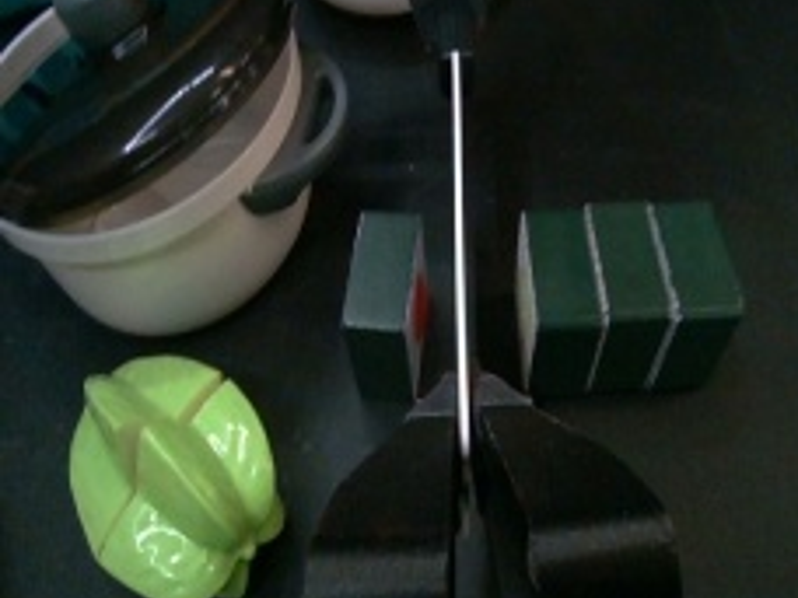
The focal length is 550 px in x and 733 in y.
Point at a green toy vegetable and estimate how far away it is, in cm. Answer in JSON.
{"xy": [173, 470], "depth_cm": 15.7}
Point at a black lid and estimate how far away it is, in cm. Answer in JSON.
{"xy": [155, 68], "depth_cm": 17.0}
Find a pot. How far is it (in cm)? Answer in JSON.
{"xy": [187, 243], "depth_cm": 18.8}
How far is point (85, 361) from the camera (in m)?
0.226
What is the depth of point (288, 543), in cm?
18.8
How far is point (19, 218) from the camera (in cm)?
16.7
